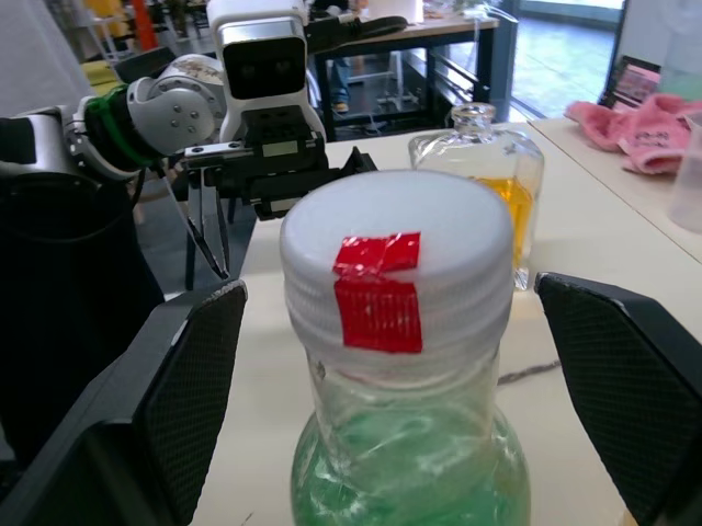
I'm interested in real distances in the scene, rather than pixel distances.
Distance, point (554,308) to point (485,110)? Tell me briefly.
Roughly 0.234 meters in a straight line.
I want to know how far point (554,308) is from the camera. Tell me briefly.
0.090 meters, roughly.
Depth reading at point (168,495)? Tell me briefly.
0.062 meters or so.
